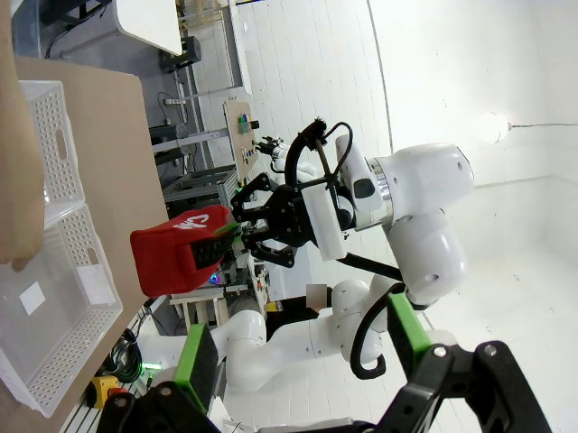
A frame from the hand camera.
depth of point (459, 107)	12.2 ft
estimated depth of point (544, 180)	12.5 ft
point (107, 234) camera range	2.1 ft
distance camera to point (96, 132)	2.1 ft
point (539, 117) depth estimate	11.6 ft
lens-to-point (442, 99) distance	12.2 ft
